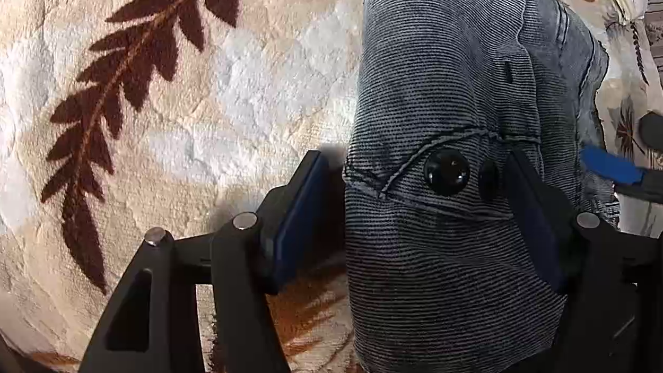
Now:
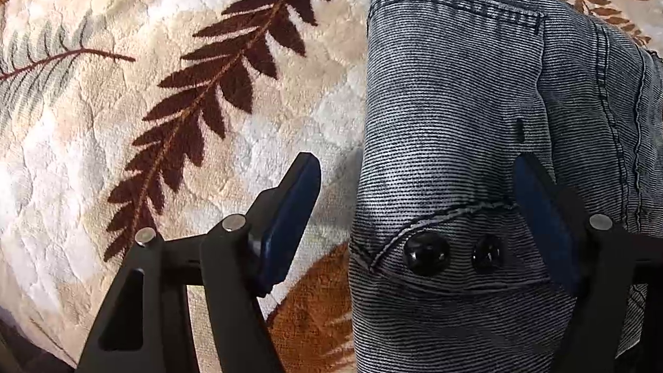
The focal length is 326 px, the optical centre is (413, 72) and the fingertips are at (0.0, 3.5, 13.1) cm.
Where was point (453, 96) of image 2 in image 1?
[459, 27]
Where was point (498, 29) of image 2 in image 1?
out of view
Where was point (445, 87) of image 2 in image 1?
[453, 17]
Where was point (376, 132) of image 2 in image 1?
[389, 50]
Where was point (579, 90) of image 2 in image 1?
[547, 53]
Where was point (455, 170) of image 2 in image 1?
[466, 92]
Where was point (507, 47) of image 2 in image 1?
out of view
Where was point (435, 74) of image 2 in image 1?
[444, 4]
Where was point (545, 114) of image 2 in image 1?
[530, 62]
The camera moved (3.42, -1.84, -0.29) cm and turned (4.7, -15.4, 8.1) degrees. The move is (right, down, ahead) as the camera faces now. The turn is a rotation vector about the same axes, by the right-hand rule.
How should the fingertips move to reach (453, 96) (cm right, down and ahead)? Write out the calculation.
Match in image 1: (459, 27)
Lens distortion: small
Without the rotation = (459, 27) rotated by (-4.7, 15.4, -8.1) degrees = (548, 39)
Parallax in x = 548 - 453 = 95 px
Pixels from centre = 548 - 413 = 135 px
Depth = (focal length × move right - pixels from centre × move ahead) / parallax = (326 × 3.42 - 135 × (-0.29)) / 95 = (1114.92 - (-39.15)) / 95 = 1154.07 / 95 = 12.1 cm
Right of the camera = (x - centre x) × depth / focal length = (453 - 413) × 12.1 / 326 = 1.5 cm
Down from the camera = (y - centre y) × depth / focal length = (96 - 72) × 12.1 / 326 = 0.9 cm
From the fingertips = (right, down, depth) - fingertips = (1.5, 0.9, 12.1) - (0.0, 3.5, 13.1) = (1.5, -2.6, -1.0) cm
Between the fingers? no
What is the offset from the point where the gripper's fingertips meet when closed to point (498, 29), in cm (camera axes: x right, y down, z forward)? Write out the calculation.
Match in image 1: out of view, so can't triangulate
Estimated depth ≈ 13.9 cm
Right of the camera = (x - centre x) × depth / focal length = (498 - 413) × 13.9 / 326 = 3.6 cm
Down from the camera = (y - centre y) × depth / focal length = (29 - 72) × 13.9 / 326 = -1.8 cm
From the fingertips = (right, down, depth) - fingertips = (3.6, -1.8, 13.9) - (0.0, 3.5, 13.1) = (3.6, -5.3, 0.8) cm
Between the fingers? no
